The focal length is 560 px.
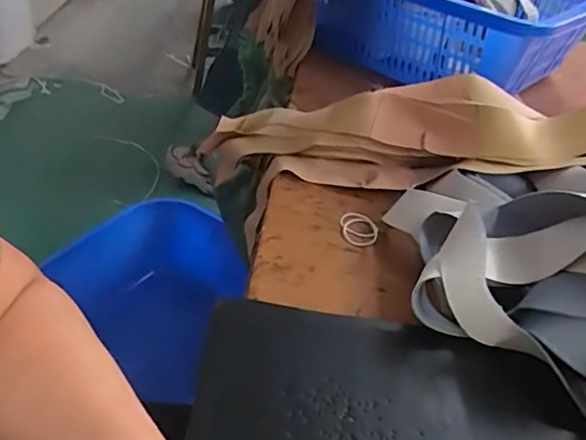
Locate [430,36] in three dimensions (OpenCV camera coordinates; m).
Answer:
(0.193, -0.259, 0.785)

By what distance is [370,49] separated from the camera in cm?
89.0

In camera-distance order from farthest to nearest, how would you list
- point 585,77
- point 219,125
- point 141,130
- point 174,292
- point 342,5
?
point 141,130 > point 174,292 > point 585,77 > point 342,5 > point 219,125

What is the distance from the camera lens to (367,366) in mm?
440

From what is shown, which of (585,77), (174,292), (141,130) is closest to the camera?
(585,77)

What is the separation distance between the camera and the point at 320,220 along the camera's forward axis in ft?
1.971

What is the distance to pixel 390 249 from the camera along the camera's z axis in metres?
0.578

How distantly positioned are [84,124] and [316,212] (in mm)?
1524

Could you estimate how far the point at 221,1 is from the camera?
2.488 metres

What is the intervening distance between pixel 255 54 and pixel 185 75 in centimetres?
112.8

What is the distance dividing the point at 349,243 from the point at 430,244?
8.7 cm

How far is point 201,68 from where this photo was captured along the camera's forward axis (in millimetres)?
2014

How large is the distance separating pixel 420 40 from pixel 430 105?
211 mm

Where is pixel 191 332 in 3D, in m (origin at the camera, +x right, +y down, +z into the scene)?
(-0.242, 0.267, 1.323)

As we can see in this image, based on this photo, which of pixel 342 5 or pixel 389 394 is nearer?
pixel 389 394

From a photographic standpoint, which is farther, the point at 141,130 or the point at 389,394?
the point at 141,130

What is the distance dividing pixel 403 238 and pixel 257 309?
0.637 ft

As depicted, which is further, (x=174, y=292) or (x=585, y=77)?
(x=174, y=292)

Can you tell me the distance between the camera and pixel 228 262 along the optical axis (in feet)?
4.432

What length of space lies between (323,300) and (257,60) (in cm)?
66.7

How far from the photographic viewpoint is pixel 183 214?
1.385 m

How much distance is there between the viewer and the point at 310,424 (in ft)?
1.289

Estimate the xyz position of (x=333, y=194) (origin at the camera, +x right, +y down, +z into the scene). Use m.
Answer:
(0.046, -0.029, 0.635)
